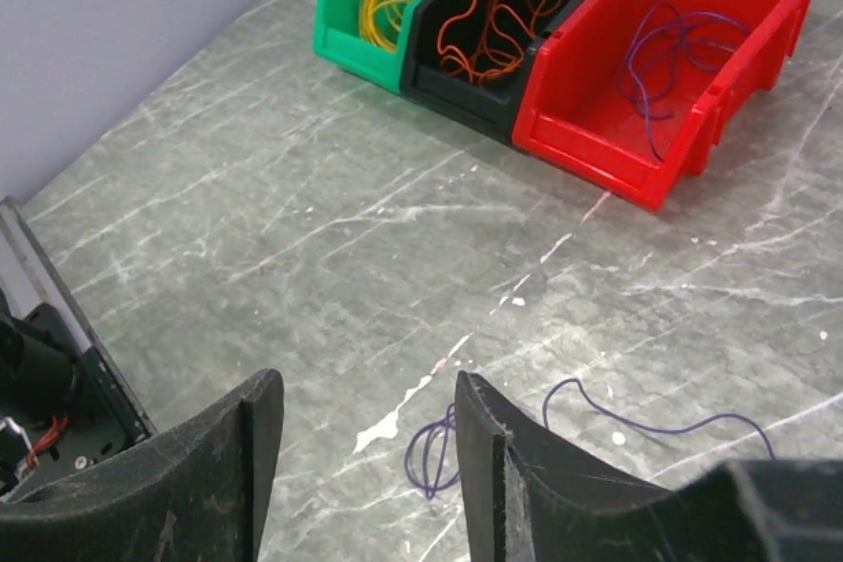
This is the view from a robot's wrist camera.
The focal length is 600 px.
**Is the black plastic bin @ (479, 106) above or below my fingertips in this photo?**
In the photo, the black plastic bin @ (479, 106) is above the fingertips.

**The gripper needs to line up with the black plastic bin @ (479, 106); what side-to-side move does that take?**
Close to 7.3 cm right.

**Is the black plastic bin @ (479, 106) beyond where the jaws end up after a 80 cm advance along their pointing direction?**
no

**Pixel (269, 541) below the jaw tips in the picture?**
Yes.

